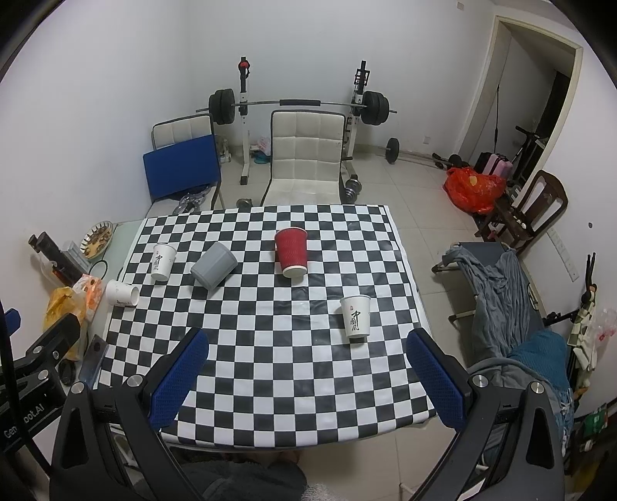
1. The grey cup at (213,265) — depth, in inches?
21.7 inches
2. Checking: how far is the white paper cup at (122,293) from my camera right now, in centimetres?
49.2 centimetres
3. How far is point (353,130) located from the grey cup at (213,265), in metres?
2.108 metres
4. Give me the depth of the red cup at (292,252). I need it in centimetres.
59.3 centimetres
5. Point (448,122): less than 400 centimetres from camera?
yes
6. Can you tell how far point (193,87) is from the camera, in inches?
62.4 inches
